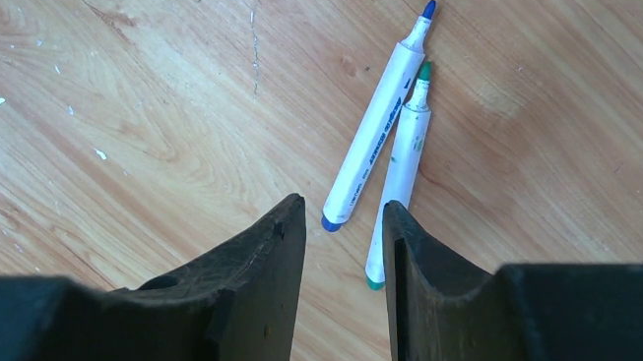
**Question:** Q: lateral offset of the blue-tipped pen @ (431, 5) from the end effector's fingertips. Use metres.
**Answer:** right 0.034

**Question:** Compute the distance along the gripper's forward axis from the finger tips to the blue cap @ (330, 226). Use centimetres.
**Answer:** 2.0

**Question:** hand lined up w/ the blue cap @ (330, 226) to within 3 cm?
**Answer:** no

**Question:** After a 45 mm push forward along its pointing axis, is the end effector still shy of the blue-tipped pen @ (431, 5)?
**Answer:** yes

